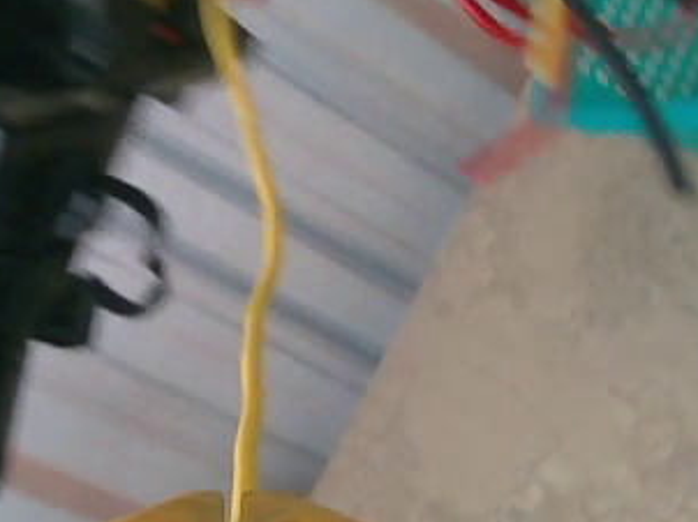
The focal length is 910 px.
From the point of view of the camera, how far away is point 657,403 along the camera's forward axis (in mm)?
543

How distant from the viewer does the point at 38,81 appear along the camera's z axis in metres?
0.222

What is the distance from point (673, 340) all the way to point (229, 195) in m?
0.382

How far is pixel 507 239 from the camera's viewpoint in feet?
2.392

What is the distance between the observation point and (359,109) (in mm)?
819

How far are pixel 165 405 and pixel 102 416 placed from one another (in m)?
0.055

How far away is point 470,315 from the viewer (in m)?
0.723

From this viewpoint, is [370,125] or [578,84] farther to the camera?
[370,125]

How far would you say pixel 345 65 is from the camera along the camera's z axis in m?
0.807

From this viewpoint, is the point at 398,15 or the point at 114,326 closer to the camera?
the point at 114,326

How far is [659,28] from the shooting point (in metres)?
0.609

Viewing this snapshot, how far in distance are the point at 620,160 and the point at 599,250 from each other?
71mm

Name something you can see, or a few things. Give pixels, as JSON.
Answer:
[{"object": "single yellow cable", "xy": [269, 236]}]

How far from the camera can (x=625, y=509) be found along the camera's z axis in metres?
0.528

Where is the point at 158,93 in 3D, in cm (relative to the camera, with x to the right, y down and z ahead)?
(-5.1, -4.5, 23.8)

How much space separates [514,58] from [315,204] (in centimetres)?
24.0

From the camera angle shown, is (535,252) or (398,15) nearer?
(535,252)

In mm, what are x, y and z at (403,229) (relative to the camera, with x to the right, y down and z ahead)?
(48, -30, 857)
